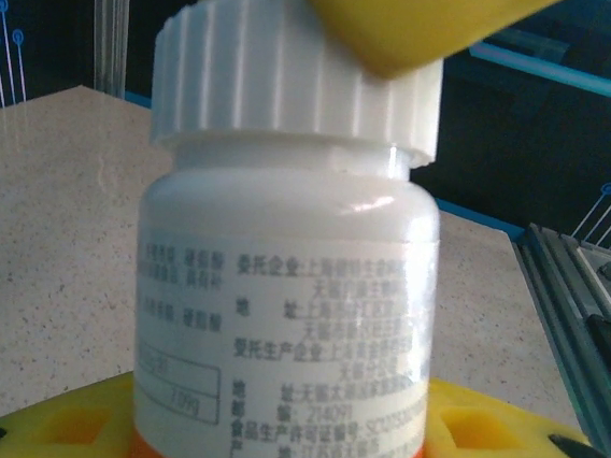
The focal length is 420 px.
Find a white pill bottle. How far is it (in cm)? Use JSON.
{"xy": [288, 300], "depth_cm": 4.7}
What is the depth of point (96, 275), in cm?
34.4
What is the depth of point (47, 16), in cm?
57.5
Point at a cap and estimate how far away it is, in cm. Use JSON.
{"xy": [288, 74], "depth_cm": 4.7}
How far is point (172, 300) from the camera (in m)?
0.051
